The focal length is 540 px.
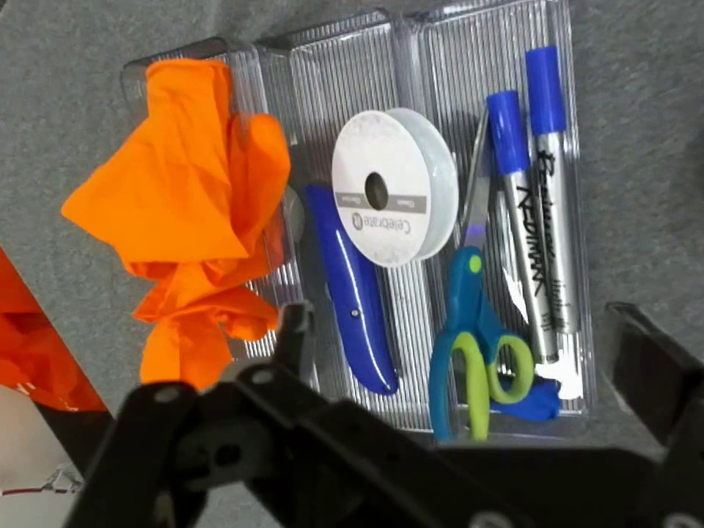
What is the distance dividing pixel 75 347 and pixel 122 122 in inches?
9.26

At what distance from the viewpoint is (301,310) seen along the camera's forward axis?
149 millimetres

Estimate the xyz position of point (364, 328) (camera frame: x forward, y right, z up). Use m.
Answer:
(0.332, 0.008, -0.040)

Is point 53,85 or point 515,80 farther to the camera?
point 53,85

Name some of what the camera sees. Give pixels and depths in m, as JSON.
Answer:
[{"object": "trays", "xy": [476, 70], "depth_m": 0.313}, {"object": "white spool", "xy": [401, 186], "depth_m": 0.263}, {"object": "tray", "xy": [411, 316], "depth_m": 0.332}]

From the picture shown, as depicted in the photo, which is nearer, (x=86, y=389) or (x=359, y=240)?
(x=359, y=240)

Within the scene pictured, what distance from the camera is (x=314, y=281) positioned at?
0.341 meters

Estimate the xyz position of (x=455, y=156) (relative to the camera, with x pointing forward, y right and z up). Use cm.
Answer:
(32.5, 6.2, 6.5)

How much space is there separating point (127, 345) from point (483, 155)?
0.373 meters

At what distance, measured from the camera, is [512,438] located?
374 mm

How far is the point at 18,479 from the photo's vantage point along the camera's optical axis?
4.929 feet

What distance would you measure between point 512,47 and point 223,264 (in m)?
0.201

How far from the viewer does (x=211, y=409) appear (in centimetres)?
11.2

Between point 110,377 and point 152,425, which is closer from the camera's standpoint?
point 152,425

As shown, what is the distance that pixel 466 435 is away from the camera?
1.021 ft

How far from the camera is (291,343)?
0.131 meters

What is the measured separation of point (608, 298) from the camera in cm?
32.9

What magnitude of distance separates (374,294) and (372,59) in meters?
0.137
